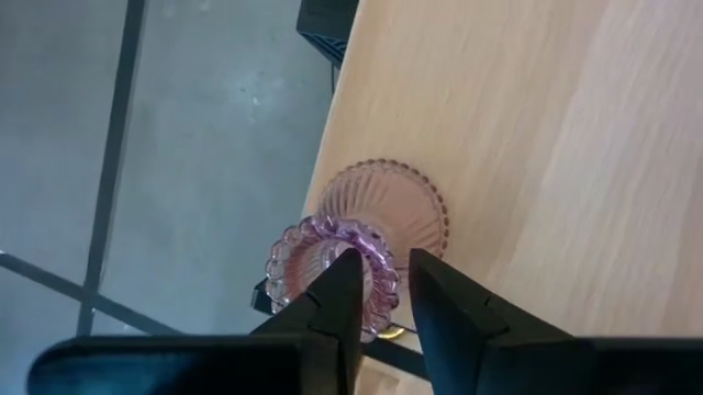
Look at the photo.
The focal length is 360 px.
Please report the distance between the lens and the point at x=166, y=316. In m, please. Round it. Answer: Looks like 1.44 m.
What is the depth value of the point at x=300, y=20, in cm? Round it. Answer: The depth is 64 cm.
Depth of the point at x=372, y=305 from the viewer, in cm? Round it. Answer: About 13 cm from the camera.
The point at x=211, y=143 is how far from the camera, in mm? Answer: The camera is 1298 mm from the point at x=211, y=143.
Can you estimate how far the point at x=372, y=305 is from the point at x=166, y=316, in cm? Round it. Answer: 159 cm or so.
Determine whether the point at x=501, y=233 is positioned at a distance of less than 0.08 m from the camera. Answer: no
